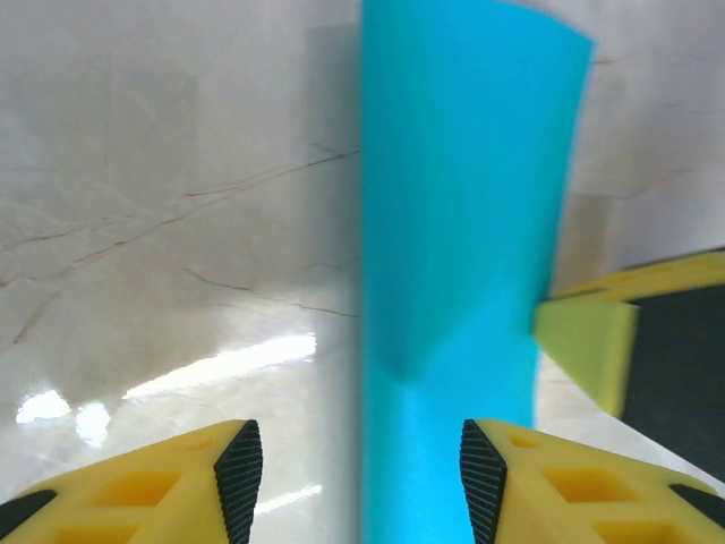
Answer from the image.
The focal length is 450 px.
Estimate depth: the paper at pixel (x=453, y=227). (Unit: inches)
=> 5.2 in
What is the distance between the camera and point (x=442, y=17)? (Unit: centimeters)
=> 11.1 cm
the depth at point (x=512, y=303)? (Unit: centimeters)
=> 15.0 cm
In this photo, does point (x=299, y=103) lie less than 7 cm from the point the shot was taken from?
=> No
